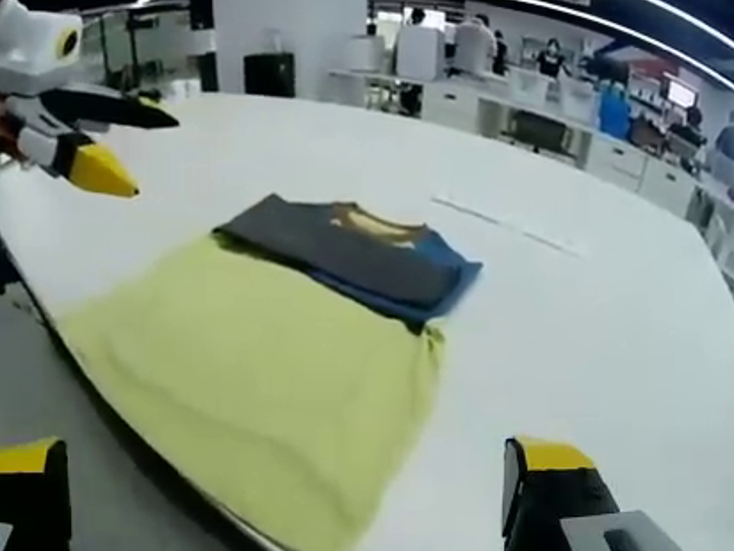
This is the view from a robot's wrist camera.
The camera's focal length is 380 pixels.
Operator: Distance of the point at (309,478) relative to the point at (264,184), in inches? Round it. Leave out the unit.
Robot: 21
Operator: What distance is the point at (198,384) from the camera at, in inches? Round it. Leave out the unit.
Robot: 11
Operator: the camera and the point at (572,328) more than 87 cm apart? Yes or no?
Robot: No
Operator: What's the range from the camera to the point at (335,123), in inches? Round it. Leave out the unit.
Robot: 42
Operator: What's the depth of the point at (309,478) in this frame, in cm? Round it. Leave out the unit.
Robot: 24
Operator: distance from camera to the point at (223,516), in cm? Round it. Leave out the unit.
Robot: 21
